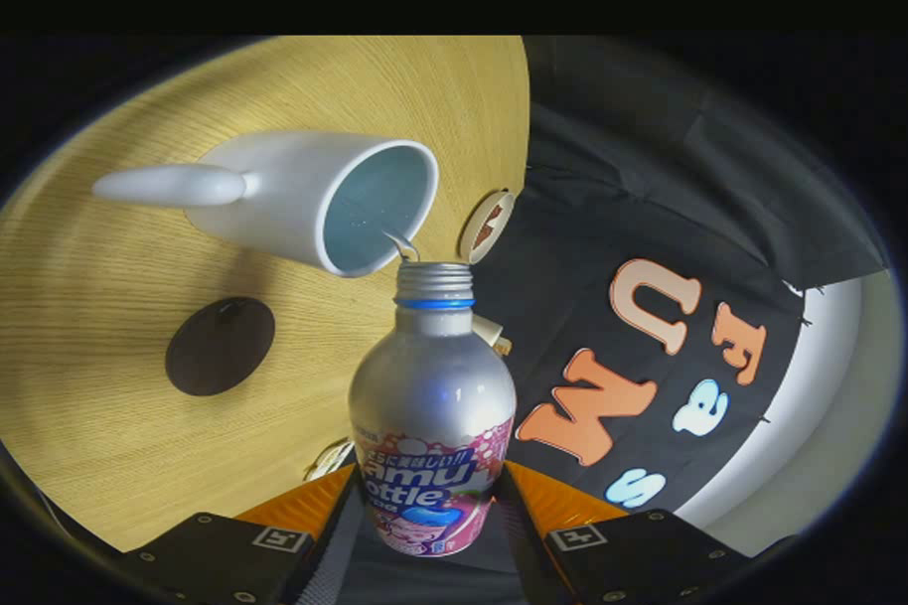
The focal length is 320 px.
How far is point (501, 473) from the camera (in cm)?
12.8
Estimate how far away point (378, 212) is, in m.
0.145
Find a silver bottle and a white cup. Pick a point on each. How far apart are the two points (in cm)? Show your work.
Silver bottle: at (433, 419), depth ≈ 9.9 cm
White cup: at (314, 196), depth ≈ 8.3 cm
Offset in the image plane ≈ 8.7 cm
Depth offset = 9.9 - 8.3 = 1.6 cm
Distance = sqrt(offset in the image plane^2 + depth offset^2) = sqrt(8.7^2 + 1.6^2) = 8.8 cm
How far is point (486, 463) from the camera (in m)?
0.111
